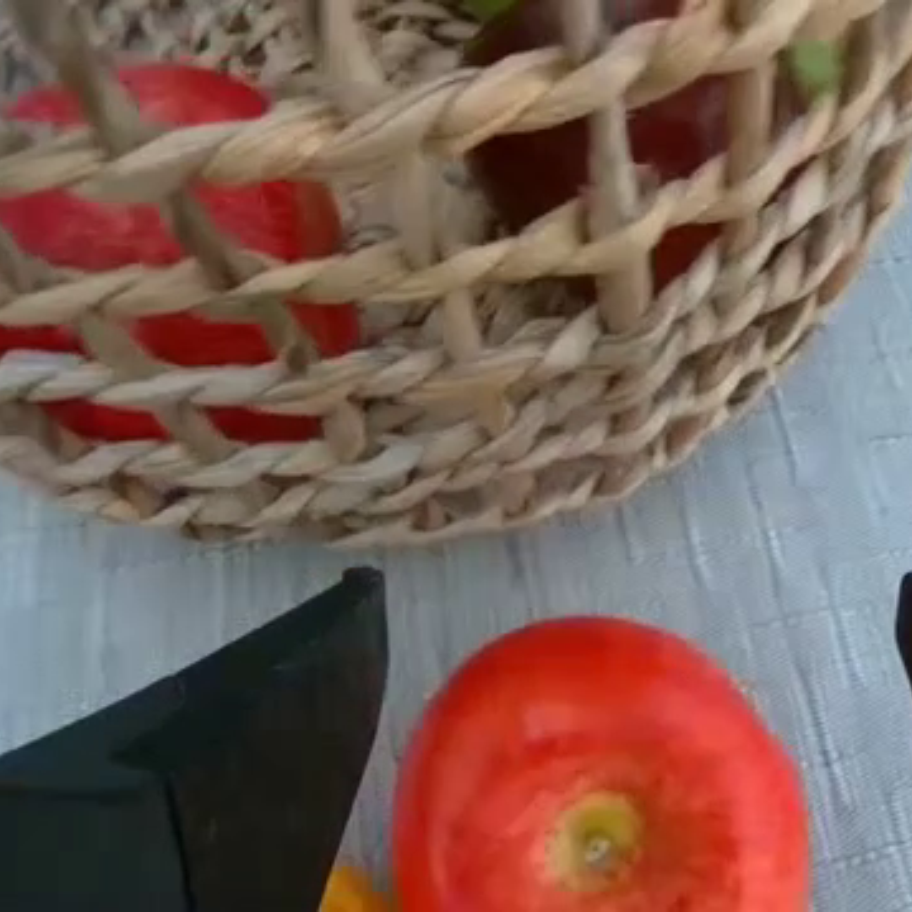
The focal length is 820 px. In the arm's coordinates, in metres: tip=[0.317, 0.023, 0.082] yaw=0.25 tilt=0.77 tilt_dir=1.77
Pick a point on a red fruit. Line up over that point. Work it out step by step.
Red fruit: pixel (599, 796)
Where the gripper would land: (633, 642)
Gap right in the picture ≈ -0.006 m
Gap up in the picture ≈ -0.024 m
Picture right, in the arm's axes = (cos(yaw), sin(yaw)) = (cos(0.25), sin(0.25)) = (0.969, 0.247)
Picture up, in the arm's axes = (-sin(yaw), cos(yaw)) = (-0.247, 0.969)
Move = gap right * picture right + gap up * picture up = -0.006 * (0.969, 0.247) + (-0.024) * (-0.247, 0.969) = (0.000, -0.025) m
Goal = tip + move = (0.317, 0.023) + (0.000, -0.025) = (0.317, -0.002) m
Length of the move = sqrt(0.000^2 + (-0.025)^2) = 0.025 m
Already lined up (within 0.02 m)? 0.025 >= 0.02, so no
